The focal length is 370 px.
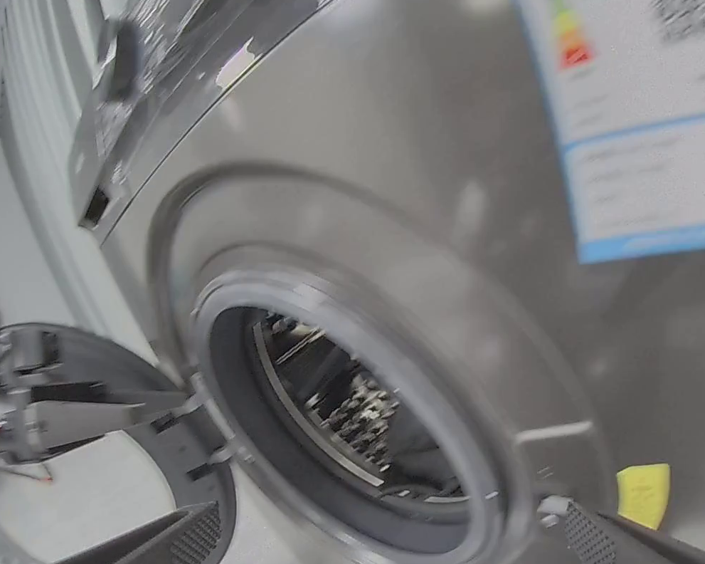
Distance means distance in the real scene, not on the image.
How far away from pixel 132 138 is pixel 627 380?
0.32 meters

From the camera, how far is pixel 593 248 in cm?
10.3

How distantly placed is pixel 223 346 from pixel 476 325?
271 millimetres

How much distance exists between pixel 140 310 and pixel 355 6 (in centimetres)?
41.6

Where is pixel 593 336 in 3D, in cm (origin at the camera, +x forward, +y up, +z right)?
(11.4, -1.8, 8.4)

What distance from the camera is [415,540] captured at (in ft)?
1.04

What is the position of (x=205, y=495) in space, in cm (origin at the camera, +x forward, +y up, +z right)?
(40.2, -26.0, -18.7)

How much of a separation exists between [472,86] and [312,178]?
0.266 feet

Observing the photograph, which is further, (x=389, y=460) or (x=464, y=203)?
(x=389, y=460)

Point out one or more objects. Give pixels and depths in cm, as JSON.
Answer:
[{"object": "washing machine", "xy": [385, 247], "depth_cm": 16.0}]

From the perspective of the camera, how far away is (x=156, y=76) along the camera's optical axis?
0.619 feet

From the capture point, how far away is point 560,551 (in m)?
0.17

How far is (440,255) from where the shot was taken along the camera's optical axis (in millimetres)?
143

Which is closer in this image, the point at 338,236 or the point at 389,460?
the point at 338,236

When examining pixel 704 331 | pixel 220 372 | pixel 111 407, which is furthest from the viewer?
pixel 220 372

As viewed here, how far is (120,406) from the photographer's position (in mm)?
262

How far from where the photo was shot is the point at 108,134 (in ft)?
0.85

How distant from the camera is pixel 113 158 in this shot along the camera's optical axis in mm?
270
